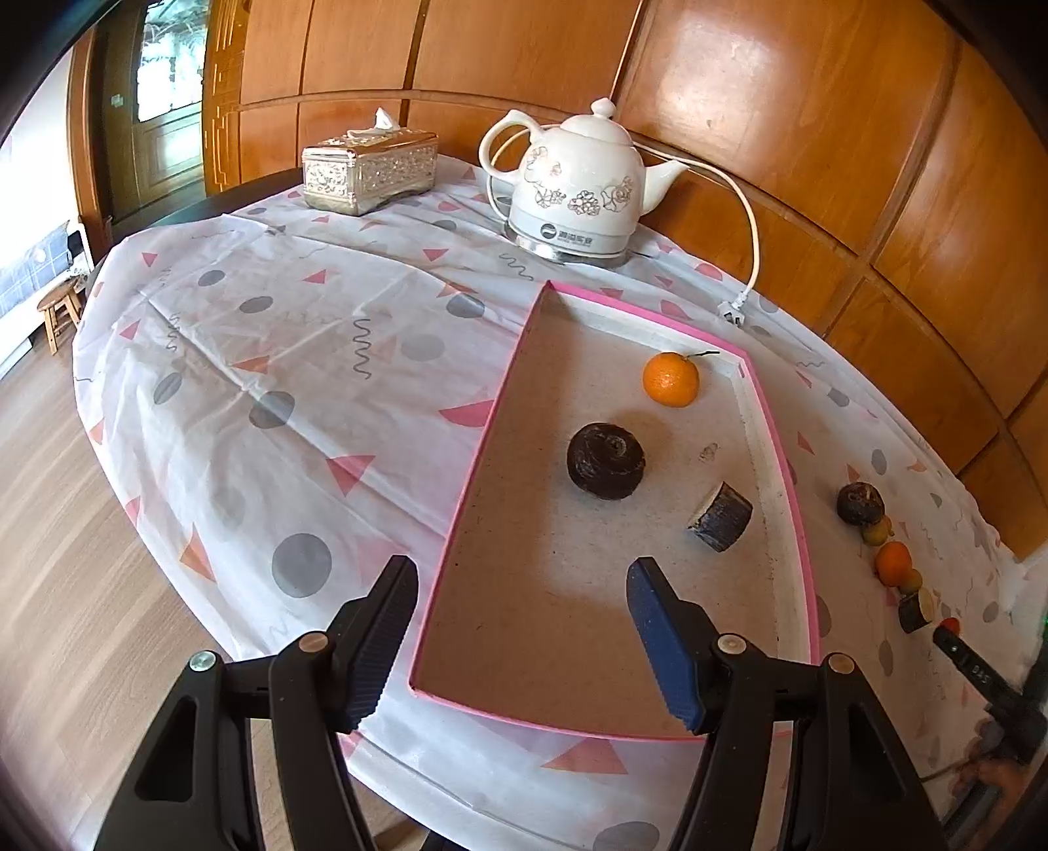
Question: Is the breadth of the dark round fruit at <606, 456> smaller than 1 in?
A: Yes
B: No
Answer: B

Question: Roughly how far is the dark round fruit at <606, 456> from the pink-rimmed white tray at <529, 636> in the actual scene?
A: 7.9 in
B: 3.7 in
Answer: B

Question: Judging from the image, how far is the white electric kettle at <583, 187> from the tissue box at <354, 173>?
A: 23.1 in
B: 10.8 in
Answer: B

Question: What's nearer the camera in this picture, the tissue box or the pink-rimmed white tray?
A: the pink-rimmed white tray
B: the tissue box
Answer: A

Question: Range to the dark round fruit at <606, 456>?
A: 11.3 in
B: 7.8 in
Answer: B

